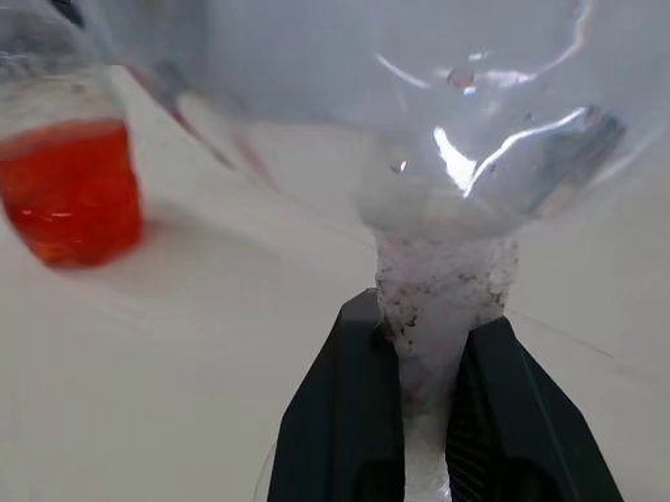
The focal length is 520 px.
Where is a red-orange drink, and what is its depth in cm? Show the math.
Location: (59, 207)
Edge pixels: (50, 125), (85, 266)
Apparent size = √((85 - 50)² + (266 - 125)²) = 145 px
Physical size ≈ 7.6 cm
Distance from the camera = focal length · physical size / apparent size = 520 · 7.6 / 145 = 27.3 cm
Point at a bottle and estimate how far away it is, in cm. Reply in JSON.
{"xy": [47, 128], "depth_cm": 23.9}
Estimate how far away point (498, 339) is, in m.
0.07
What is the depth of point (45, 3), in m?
0.23
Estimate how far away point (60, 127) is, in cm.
24.2
